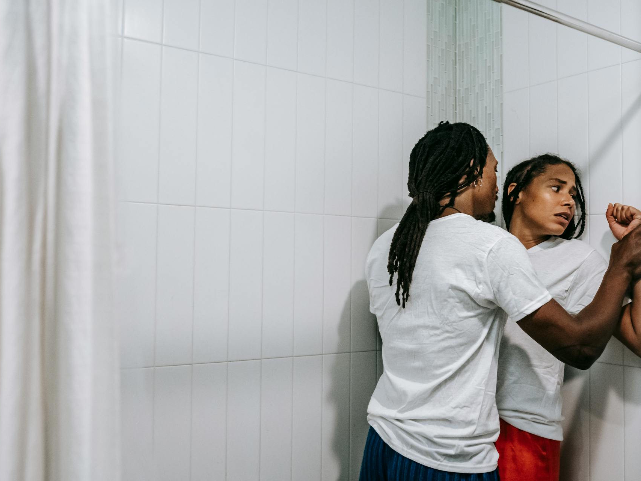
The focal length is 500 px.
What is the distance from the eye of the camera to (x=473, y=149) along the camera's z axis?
45.4 inches

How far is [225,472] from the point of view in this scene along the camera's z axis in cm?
123

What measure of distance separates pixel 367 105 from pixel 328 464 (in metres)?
1.05

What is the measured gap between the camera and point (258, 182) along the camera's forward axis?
1.31 meters

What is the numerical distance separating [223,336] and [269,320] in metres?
0.13

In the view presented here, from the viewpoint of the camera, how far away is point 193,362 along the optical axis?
1.20m

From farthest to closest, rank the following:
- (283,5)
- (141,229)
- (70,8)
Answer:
(283,5), (141,229), (70,8)

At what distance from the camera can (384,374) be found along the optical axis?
1.24 m

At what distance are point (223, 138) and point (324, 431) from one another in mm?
848

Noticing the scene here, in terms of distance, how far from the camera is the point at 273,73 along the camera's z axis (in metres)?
1.34

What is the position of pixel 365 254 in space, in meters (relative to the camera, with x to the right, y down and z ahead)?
(0.13, 0.04, 1.49)

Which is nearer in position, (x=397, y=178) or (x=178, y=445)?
(x=178, y=445)

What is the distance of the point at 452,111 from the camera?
1.65m

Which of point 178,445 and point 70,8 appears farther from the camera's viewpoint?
point 178,445

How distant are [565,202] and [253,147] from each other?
0.78m

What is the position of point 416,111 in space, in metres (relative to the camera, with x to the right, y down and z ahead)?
(0.31, -0.42, 1.61)

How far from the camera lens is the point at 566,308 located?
1124 mm

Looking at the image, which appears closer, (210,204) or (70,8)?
(70,8)

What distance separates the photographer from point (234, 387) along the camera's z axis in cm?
126

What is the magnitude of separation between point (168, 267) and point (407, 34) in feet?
3.47

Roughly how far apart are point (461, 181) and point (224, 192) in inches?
22.8

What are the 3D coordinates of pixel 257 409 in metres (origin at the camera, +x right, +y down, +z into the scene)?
(-0.16, 0.44, 1.29)

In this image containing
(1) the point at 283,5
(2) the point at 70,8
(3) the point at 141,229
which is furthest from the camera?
(1) the point at 283,5
